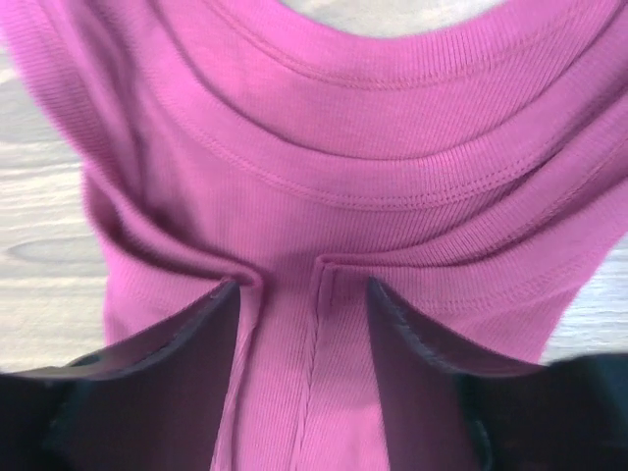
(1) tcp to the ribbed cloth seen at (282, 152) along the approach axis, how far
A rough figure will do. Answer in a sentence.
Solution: Moving straight along its axis, the tool tip reaches the level of the ribbed cloth seen at (282, 152) after 0.04 m.
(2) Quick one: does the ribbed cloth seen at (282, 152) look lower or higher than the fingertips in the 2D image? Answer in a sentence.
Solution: The ribbed cloth seen at (282, 152) is higher in the 2D image.
